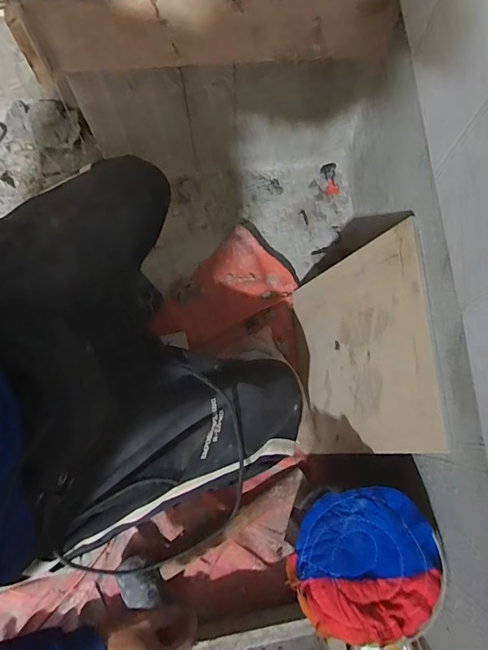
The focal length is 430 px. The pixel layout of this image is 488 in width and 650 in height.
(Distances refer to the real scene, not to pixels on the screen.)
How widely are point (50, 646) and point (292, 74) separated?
79.9 cm

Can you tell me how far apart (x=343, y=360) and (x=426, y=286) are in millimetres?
179

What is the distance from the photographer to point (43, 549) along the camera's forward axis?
0.455 metres

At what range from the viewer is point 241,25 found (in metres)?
0.571

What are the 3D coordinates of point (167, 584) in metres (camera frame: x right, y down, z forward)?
(-0.112, 0.384, 0.621)

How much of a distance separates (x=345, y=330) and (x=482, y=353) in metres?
0.284

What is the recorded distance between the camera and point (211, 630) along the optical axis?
0.591 meters

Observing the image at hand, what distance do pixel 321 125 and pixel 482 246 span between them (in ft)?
1.648

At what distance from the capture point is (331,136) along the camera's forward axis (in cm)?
82.0

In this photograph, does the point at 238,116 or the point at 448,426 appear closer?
the point at 448,426

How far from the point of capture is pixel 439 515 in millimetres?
536

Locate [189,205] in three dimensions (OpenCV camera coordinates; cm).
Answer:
(-11.1, -24.3, 87.8)

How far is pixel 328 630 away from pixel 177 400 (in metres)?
0.314

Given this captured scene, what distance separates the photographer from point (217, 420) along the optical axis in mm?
544

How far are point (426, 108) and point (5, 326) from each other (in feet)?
1.741

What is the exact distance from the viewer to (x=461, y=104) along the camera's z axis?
1.321 ft

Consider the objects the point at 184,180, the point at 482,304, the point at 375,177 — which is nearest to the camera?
the point at 482,304

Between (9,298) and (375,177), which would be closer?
(9,298)

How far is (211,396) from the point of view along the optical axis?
21.72 inches

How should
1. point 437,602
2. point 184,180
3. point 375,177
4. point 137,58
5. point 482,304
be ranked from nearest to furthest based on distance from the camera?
point 482,304 < point 437,602 < point 137,58 < point 375,177 < point 184,180

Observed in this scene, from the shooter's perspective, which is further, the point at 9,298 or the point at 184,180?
the point at 184,180

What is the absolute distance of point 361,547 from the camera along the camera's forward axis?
51.3cm

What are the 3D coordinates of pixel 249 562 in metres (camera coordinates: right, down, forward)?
(0.009, 0.378, 0.671)
